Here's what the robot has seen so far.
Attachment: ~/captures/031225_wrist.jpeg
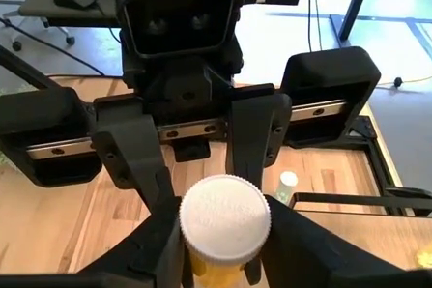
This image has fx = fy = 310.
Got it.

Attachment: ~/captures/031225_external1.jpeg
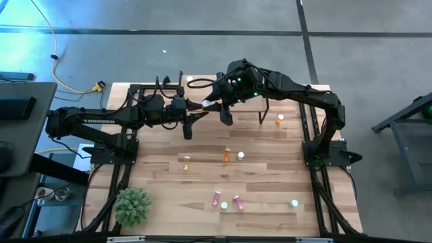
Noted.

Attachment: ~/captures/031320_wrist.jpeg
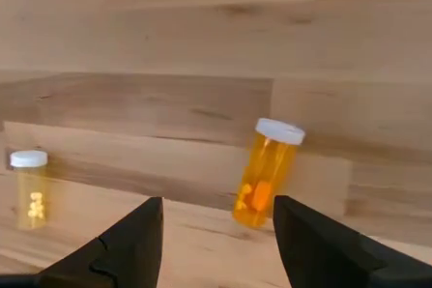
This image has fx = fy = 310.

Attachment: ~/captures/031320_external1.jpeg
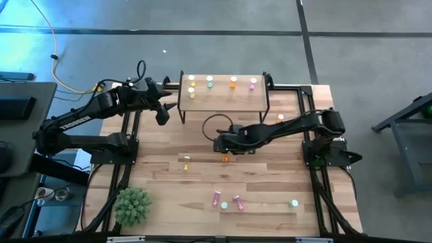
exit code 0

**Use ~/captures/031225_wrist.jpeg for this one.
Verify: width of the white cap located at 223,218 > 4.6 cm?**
No

